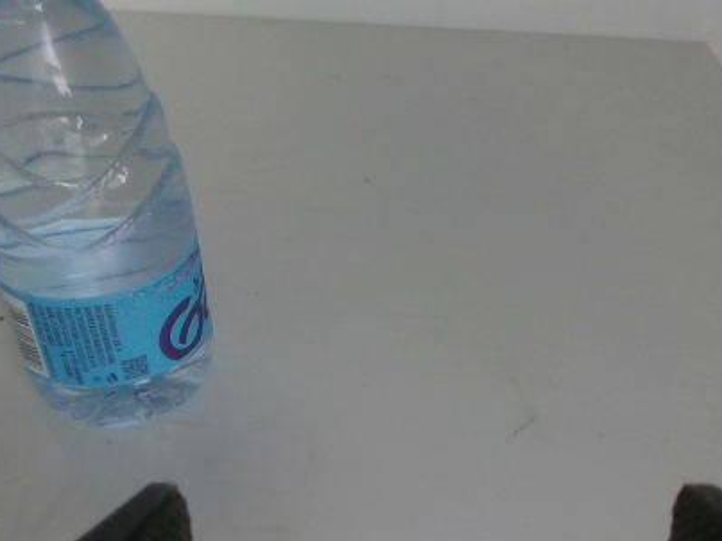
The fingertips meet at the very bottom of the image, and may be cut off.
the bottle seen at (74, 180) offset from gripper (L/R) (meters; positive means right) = -0.094
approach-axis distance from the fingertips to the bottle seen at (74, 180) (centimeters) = 12.3
